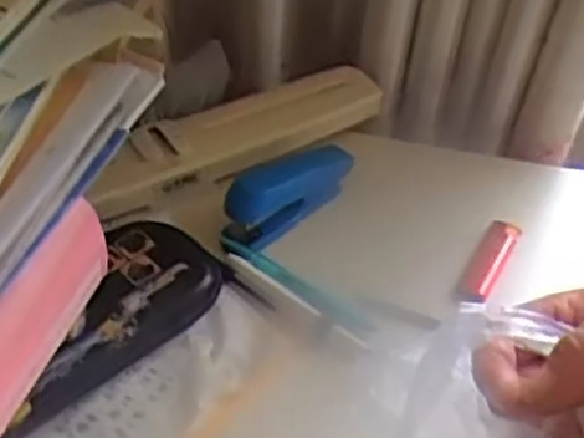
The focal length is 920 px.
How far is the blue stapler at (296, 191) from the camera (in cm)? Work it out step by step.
Edge pixels: (221, 235), (340, 147)
Actual span ≈ 11.3 cm
Apparent span = √((340 - 221)² + (235 - 147)²) = 148 px
Distance = focal length · actual span / apparent span = 920 · 11.3 / 148 = 70.2 cm
